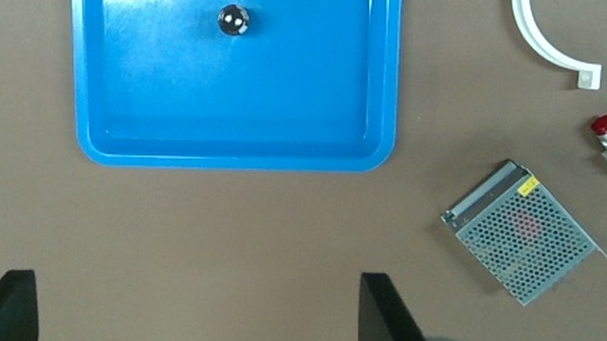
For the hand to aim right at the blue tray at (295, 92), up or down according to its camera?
up
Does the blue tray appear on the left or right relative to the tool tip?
right
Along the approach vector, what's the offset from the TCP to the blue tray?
about 0.432 metres
